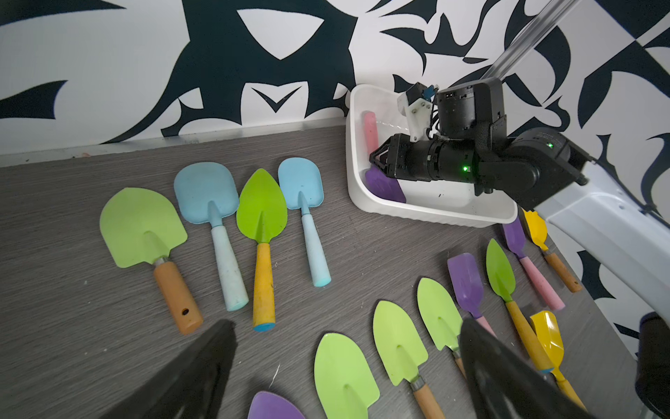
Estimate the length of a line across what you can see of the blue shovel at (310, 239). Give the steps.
Actual size ≈ 20.2 cm
Opposite edges: (295, 157), (320, 286)
Size in pixels = √((320 - 295)² + (286 - 157)²) = 131 px
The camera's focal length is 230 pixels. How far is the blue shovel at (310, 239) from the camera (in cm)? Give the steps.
Distance from the camera = focal length × actual size / size in pixels = 230 × 20.2 / 131 = 35.5 cm
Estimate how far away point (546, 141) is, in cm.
25.0
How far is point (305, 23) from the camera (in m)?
0.332
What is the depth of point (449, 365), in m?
0.358
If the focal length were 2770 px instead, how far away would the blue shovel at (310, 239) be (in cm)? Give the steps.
Distance from the camera = focal length × actual size / size in pixels = 2770 × 20.2 / 131 = 427.1 cm
